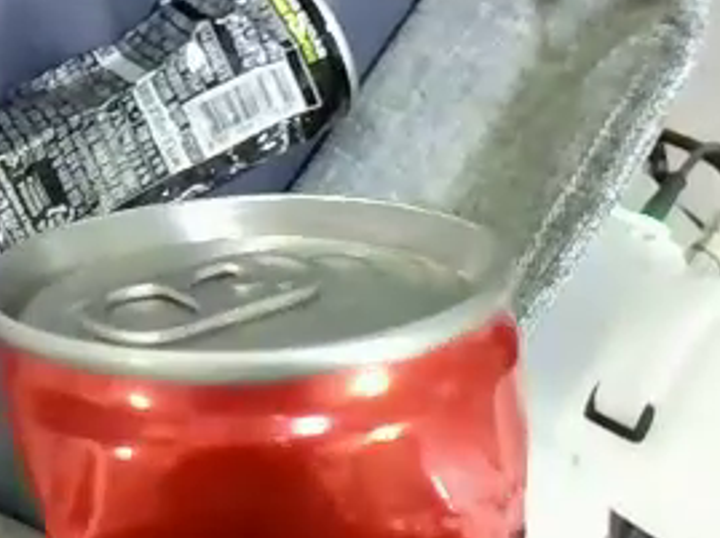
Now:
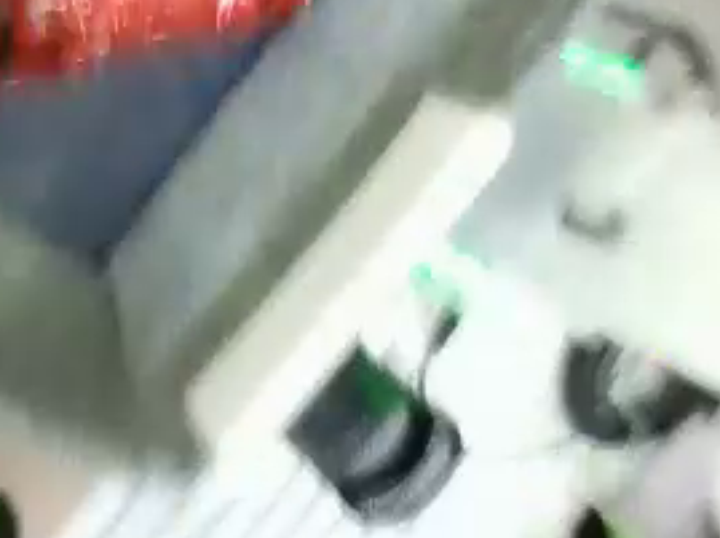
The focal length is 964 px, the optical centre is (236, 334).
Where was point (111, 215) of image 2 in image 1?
hidden
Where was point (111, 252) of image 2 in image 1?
hidden
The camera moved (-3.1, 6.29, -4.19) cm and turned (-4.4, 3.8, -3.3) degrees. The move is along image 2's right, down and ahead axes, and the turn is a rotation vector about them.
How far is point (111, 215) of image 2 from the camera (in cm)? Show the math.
Same point in image 1: hidden, so can't triangulate
Depth by eye ≈ 35.6 cm
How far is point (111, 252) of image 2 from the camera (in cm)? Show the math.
Same point in image 1: hidden, so can't triangulate
Depth by eye ≈ 35.9 cm
